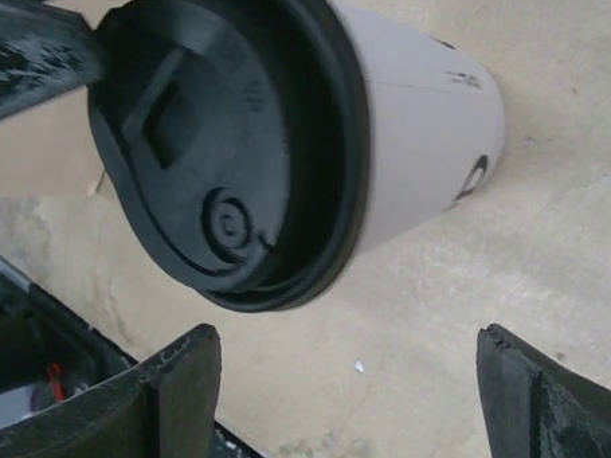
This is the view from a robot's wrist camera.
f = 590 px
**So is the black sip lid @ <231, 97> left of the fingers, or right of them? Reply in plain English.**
Compared with the jaws, the black sip lid @ <231, 97> is off to the left.

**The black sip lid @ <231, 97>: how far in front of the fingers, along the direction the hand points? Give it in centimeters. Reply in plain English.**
Measured along the approach axis, the fingertips are short of the black sip lid @ <231, 97> by 2.6 cm.

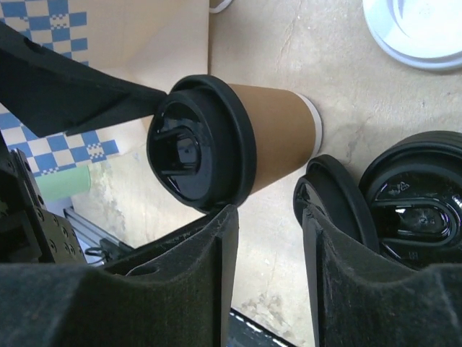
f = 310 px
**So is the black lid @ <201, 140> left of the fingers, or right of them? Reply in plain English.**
Compared with the jaws, the black lid @ <201, 140> is off to the left.

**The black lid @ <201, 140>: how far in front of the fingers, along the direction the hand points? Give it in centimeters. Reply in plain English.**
Measured along the approach axis, the fingertips are short of the black lid @ <201, 140> by 4.2 cm.

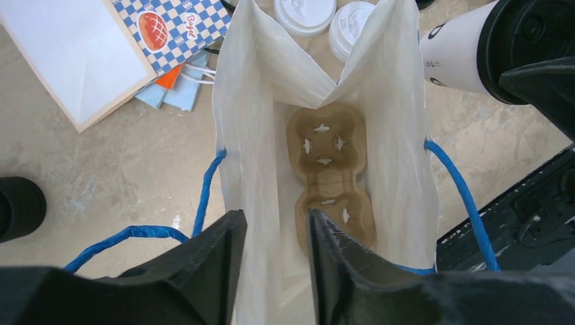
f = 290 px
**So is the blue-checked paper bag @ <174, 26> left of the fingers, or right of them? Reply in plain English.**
Compared with the jaws, the blue-checked paper bag @ <174, 26> is off to the left.

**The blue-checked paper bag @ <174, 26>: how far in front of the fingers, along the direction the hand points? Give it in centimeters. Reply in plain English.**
Measured along the approach axis, the fingertips are short of the blue-checked paper bag @ <174, 26> by 32.7 cm.

